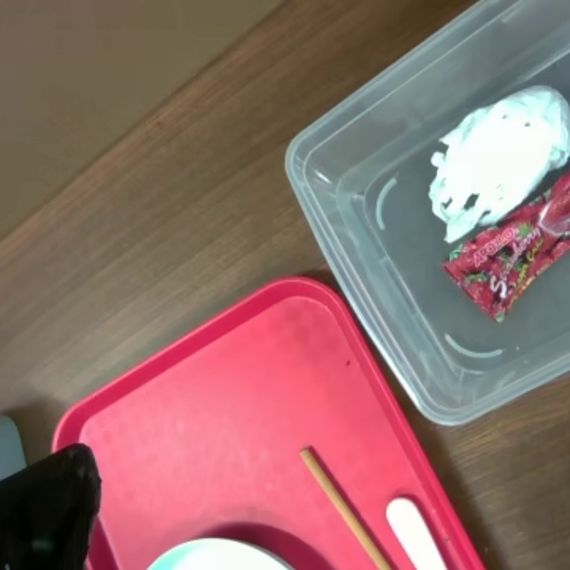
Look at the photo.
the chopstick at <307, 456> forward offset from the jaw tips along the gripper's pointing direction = 223 millimetres.
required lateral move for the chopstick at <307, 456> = Left.
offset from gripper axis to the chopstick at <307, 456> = 28 millimetres left, 205 millimetres down.
